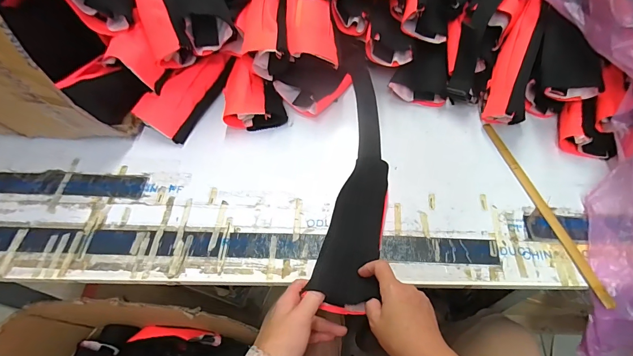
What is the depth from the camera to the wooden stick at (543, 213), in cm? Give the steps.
Edge pixels: (487, 124), (611, 308)
Physical size parallel to the image plane: about 34.8 cm
Apparent size = sqrt((611 - 487)^2 + (308 - 124)^2) = 222 px
Focal length: about 340 px
Distance = focal length * physical size / apparent size = 340 * 34.8 / 222 = 53.3 cm
